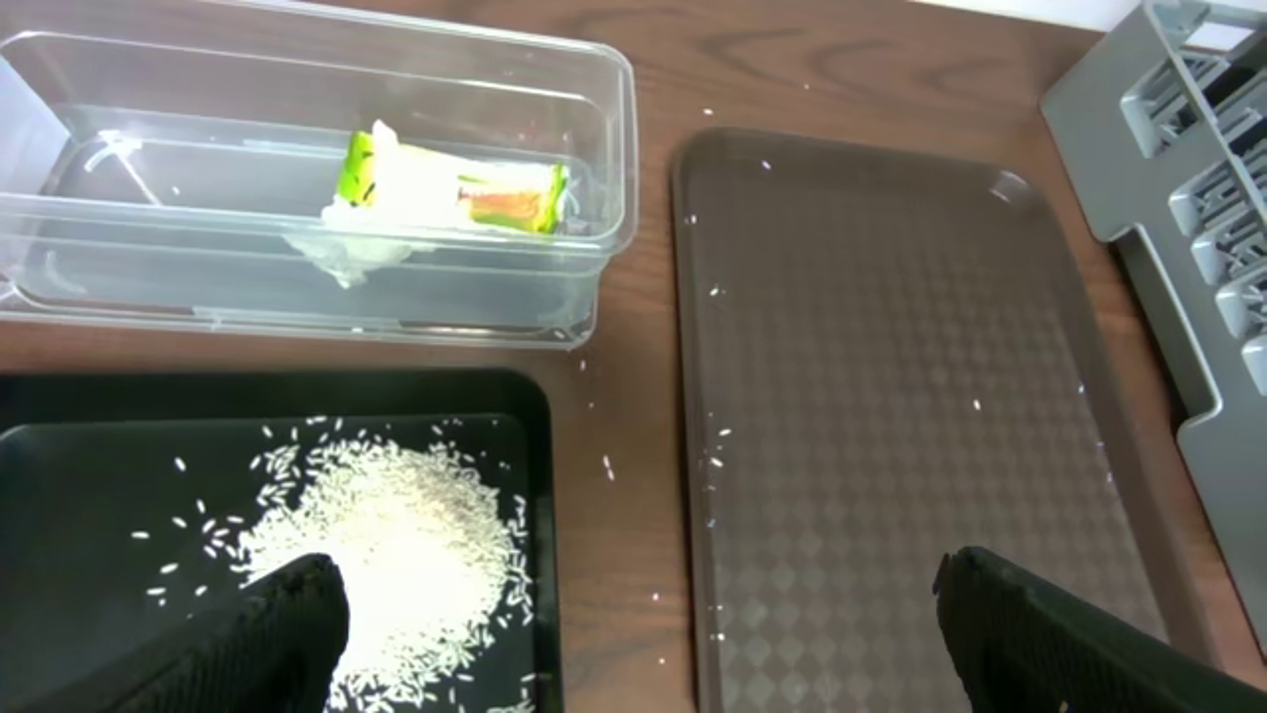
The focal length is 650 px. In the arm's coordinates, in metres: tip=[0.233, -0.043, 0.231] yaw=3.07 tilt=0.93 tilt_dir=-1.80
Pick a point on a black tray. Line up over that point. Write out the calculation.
Black tray: pixel (99, 432)
Where the gripper would land: (530, 647)
Error right in the image ≈ -0.216 m
Error up in the image ≈ 0.092 m
Image right, in the arm's axes = (cos(yaw), sin(yaw)) = (cos(3.07), sin(3.07)) = (-0.997, 0.072)
Image up, in the arm's axes = (-sin(yaw), cos(yaw)) = (-0.072, -0.997)
Move = error right * image right + error up * image up = -0.216 * (-0.997, 0.072) + 0.092 * (-0.072, -0.997) = (0.209, -0.107) m
New position = tip + move = (0.233, -0.043) + (0.209, -0.107) = (0.442, -0.150) m
Distance to move = sqrt(0.209^2 + (-0.107)^2) = 0.235 m
Already lined up (within 0.02 m)? 0.235 >= 0.02, so no
